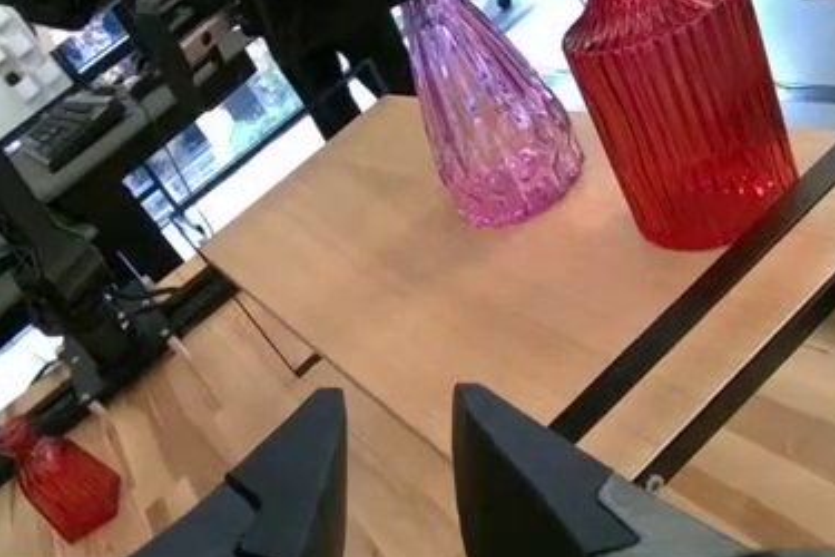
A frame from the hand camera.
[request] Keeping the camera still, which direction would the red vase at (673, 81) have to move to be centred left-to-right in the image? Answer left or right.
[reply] Left.
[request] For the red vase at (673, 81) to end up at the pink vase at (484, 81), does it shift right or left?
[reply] Left.
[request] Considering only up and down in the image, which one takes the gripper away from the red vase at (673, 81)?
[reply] Down.
